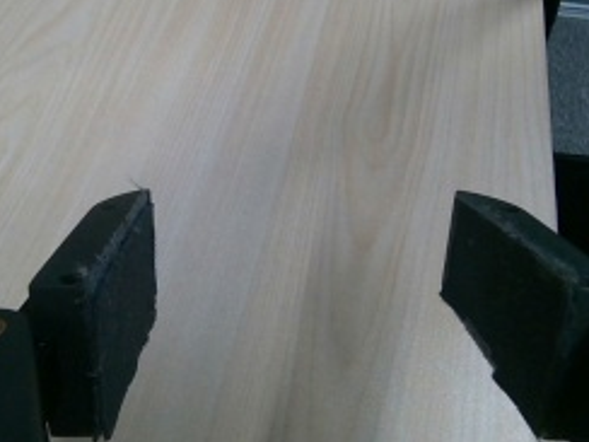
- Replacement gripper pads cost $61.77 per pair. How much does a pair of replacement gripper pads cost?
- A pair of replacement gripper pads costs $61.77.
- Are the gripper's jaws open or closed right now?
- The jaws are open, with a wide gap between them.
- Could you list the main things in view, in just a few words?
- Wood-grain surface, two dark gripper fingers, grey floor
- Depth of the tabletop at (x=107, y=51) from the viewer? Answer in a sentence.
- The tabletop at (x=107, y=51) appears at a camera distance of 25.7 cm.
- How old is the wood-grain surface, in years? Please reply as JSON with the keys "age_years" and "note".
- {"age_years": null, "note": "The photo can't show how old the surface is."}
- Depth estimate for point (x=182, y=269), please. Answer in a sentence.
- Point (x=182, y=269) has a depth from the camera of 19.5 cm.
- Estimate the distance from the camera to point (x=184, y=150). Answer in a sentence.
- The photo places point (x=184, y=150) at a depth of 22.3 cm.
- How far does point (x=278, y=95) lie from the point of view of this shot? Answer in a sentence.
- The distance from the camera to point (x=278, y=95) comes out to 23.9 cm.
